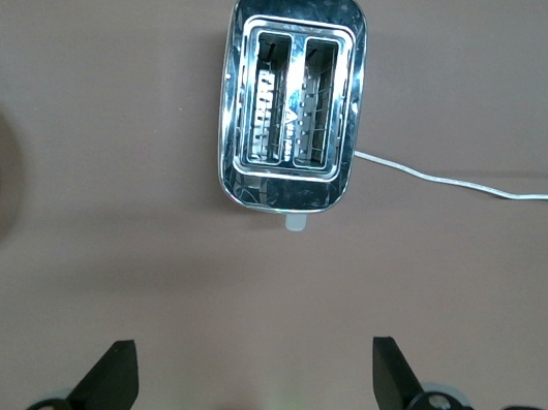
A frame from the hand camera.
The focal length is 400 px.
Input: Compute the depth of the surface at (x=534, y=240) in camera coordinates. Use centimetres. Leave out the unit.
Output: 68.1
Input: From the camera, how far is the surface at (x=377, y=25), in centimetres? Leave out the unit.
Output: 60.2
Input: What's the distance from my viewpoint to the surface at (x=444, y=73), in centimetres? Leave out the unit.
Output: 62.2
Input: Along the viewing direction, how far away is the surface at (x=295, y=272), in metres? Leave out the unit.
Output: 0.659
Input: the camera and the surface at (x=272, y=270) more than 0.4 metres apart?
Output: yep
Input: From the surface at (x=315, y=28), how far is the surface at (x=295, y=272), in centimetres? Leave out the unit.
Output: 38.1
